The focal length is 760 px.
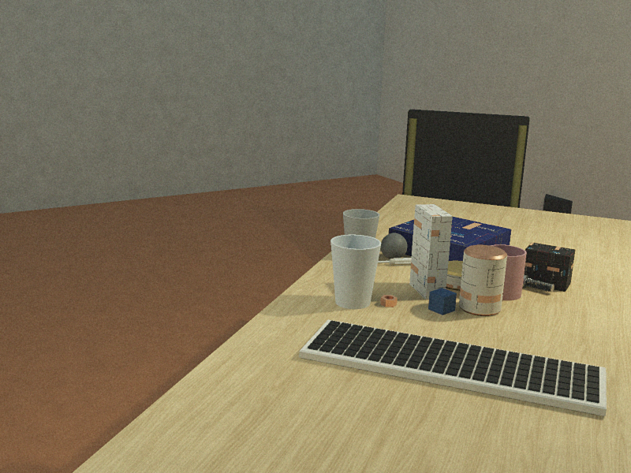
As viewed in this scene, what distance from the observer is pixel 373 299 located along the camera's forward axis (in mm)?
1384

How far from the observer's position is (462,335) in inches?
48.85

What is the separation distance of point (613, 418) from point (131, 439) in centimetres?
62.0

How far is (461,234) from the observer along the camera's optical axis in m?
1.626

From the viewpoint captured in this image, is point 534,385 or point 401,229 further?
point 401,229

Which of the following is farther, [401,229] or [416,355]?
[401,229]

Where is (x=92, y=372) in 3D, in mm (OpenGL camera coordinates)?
(-740, -452, -2514)

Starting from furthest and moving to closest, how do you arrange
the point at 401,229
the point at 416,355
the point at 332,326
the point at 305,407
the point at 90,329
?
the point at 90,329 > the point at 401,229 > the point at 332,326 > the point at 416,355 > the point at 305,407

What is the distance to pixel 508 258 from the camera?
1.376 metres

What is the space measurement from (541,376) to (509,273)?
1.117ft

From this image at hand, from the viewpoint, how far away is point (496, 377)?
106.4cm

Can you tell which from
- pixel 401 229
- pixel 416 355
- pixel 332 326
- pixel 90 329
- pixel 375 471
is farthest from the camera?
pixel 90 329

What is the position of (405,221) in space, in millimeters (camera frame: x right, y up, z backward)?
(228, 39, -1909)

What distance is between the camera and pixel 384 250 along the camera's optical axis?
62.45 inches

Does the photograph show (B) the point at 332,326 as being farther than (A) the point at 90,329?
No

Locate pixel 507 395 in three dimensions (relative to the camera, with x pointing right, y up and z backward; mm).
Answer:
(264, -218, -1039)

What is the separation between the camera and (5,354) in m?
2.620

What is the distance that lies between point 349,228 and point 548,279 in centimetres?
40.8

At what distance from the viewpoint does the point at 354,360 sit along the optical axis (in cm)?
110.8

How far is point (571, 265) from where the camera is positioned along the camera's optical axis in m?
1.465

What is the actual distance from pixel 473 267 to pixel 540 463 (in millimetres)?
462

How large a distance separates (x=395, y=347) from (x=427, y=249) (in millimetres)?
278

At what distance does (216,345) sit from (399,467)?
75.92 inches
